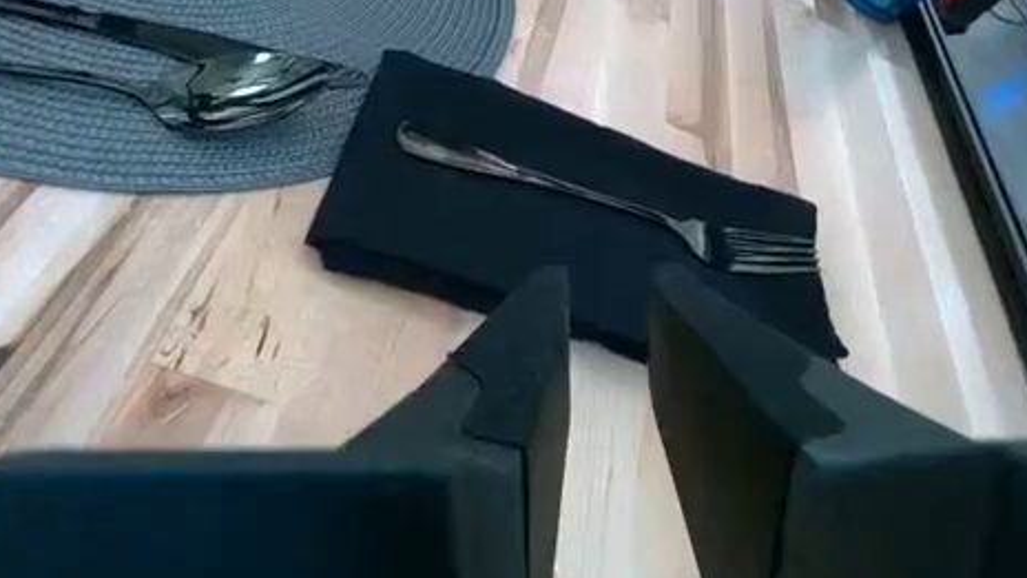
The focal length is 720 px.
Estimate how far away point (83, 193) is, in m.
0.250
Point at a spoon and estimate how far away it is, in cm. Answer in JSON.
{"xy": [237, 89], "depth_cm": 26.9}
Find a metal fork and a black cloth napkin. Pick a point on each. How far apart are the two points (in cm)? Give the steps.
Metal fork: pixel (744, 251), depth: about 35.2 cm
Black cloth napkin: pixel (430, 229), depth: about 28.9 cm
Gap in the image plane: about 14.5 cm
Depth gap = 35.2 - 28.9 = 6.3 cm
Straight-line distance = sqrt(gap in the image plane^2 + depth gap^2) = sqrt(14.5^2 + 6.3^2) = 15.8 cm
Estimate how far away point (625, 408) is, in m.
0.279
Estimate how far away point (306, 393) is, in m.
0.236
